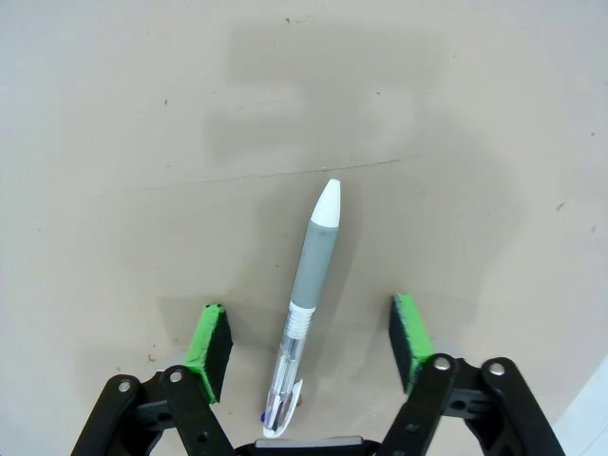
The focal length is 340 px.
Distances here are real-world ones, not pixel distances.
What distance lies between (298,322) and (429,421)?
76 mm

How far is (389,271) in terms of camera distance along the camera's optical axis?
142mm

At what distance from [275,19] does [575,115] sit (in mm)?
136

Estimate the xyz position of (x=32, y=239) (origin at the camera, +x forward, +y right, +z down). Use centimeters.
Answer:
(12.9, -13.0, 0.3)

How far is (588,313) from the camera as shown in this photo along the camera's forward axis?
163mm

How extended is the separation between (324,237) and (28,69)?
145 mm

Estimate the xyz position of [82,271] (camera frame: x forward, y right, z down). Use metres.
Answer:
(0.136, -0.103, 0.017)

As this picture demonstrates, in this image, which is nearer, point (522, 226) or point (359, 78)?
point (359, 78)

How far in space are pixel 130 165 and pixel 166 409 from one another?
88mm

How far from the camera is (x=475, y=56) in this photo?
0.107 meters

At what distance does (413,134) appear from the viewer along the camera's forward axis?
0.119 metres

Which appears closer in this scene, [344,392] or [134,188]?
[134,188]

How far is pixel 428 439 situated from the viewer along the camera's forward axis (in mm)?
64

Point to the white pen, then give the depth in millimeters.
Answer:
[313,261], 129 millimeters

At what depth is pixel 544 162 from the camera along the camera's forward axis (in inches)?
4.90

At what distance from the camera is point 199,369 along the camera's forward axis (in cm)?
9.7

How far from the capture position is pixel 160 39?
0.333 feet

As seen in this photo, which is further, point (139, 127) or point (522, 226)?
point (522, 226)
